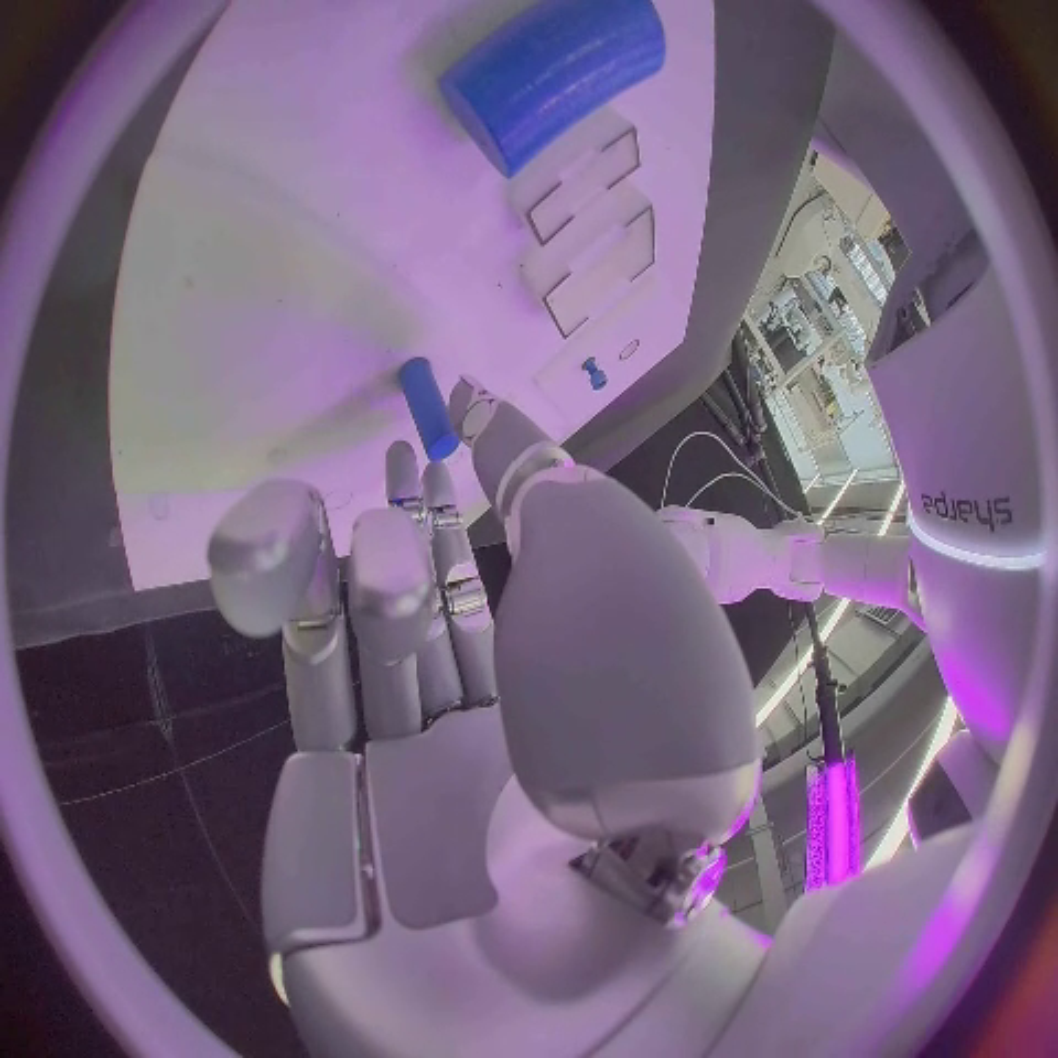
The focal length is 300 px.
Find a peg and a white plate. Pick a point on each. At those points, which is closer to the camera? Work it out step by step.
Peg: at (426, 408), depth ≈ 12.5 cm
White plate: at (309, 265), depth ≈ 7.3 cm
Depths: 7.3 < 12.5
Closer: white plate
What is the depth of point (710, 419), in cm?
66.5
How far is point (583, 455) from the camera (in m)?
0.476
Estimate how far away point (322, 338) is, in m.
0.099
